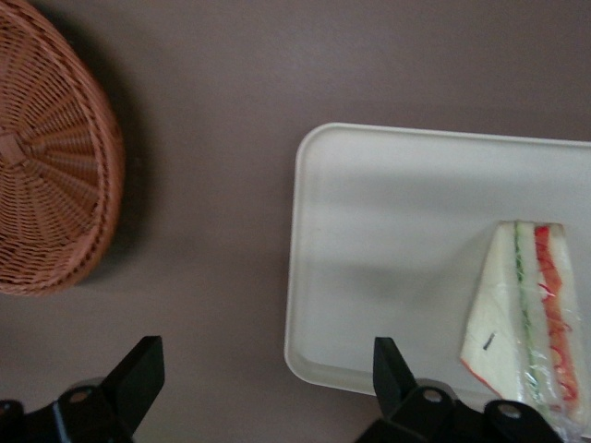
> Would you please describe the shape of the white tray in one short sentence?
The white tray looks rectangular with rounded corners.
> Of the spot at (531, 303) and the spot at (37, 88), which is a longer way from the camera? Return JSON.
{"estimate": "spot at (37, 88)"}
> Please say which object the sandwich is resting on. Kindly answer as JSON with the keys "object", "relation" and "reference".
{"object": "sandwich", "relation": "on", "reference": "white tray"}
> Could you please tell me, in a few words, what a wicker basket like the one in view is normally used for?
Holding or serving food and other items
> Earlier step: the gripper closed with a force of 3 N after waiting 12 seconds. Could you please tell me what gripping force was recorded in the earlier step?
3 N
